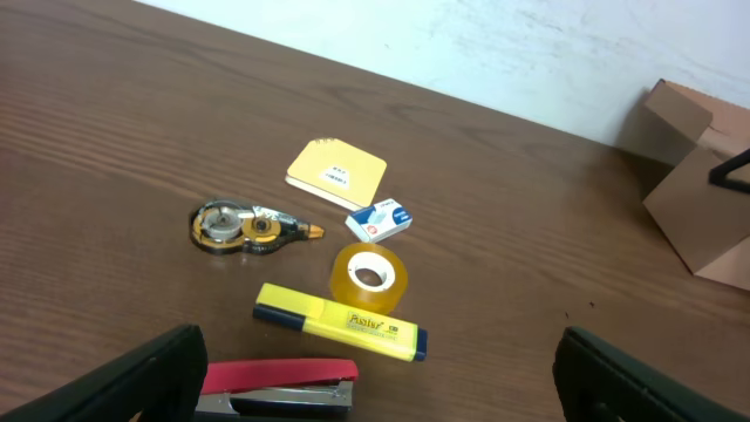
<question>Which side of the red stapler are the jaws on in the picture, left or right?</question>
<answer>right</answer>
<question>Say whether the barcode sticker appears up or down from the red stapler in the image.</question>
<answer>up</answer>
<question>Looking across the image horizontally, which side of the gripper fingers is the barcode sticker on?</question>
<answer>left</answer>
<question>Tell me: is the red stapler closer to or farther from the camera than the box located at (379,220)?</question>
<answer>closer</answer>
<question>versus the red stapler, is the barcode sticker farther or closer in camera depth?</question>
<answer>farther</answer>
